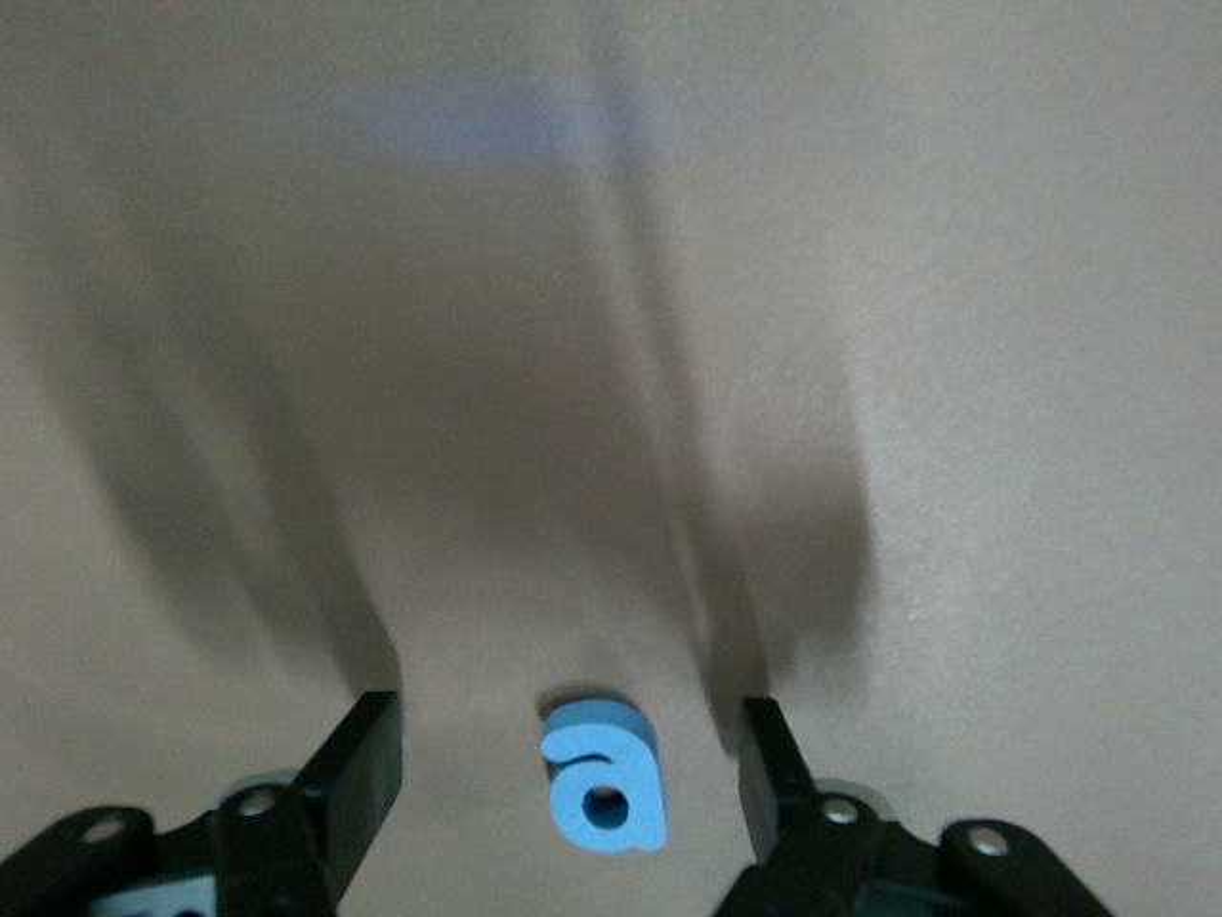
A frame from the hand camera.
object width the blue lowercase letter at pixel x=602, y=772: 0.02 m
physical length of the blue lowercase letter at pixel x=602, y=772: 0.03 m
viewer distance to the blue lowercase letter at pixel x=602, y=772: 0.15 m
